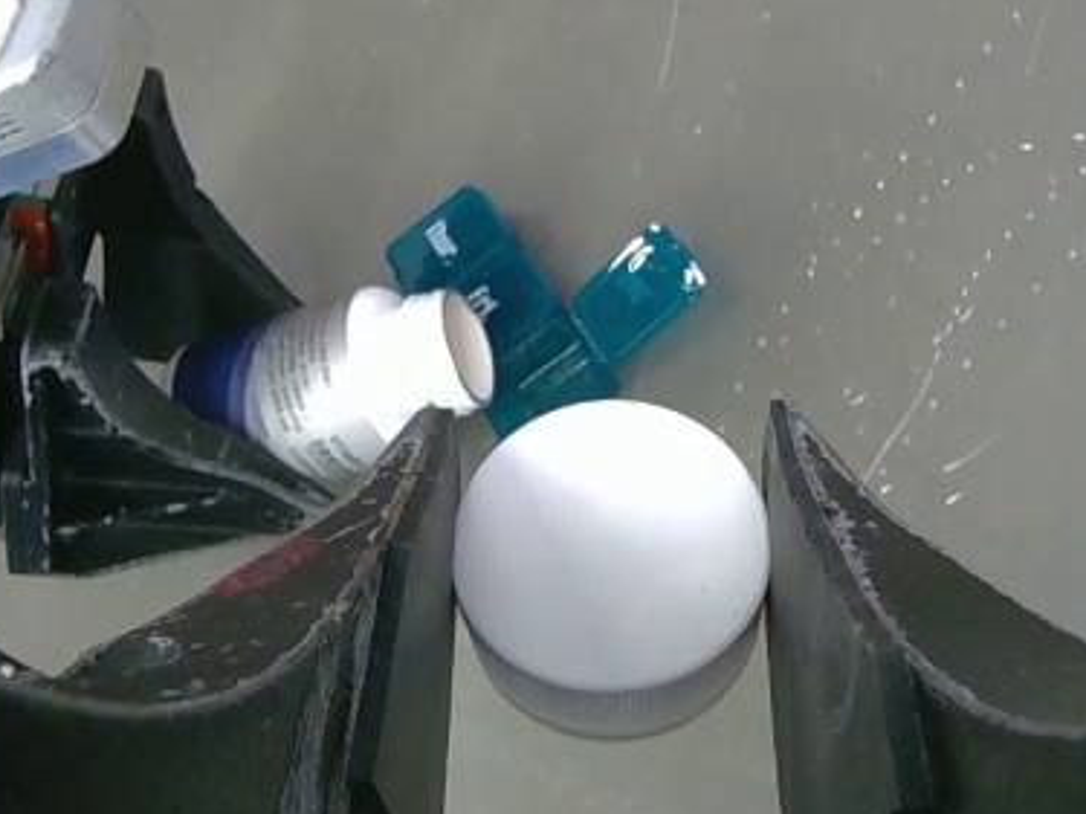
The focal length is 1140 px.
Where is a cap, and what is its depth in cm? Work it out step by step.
Pixel: (612, 548)
Edges: (611, 401), (611, 737)
Apparent size = 737 - 401 = 336 px
Actual size ≈ 4.0 cm
Depth = focal length * actual size / apparent size = 1140 * 4.0 / 336 = 13.6 cm
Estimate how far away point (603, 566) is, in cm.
13.1
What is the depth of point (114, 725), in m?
0.04
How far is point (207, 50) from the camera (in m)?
0.47
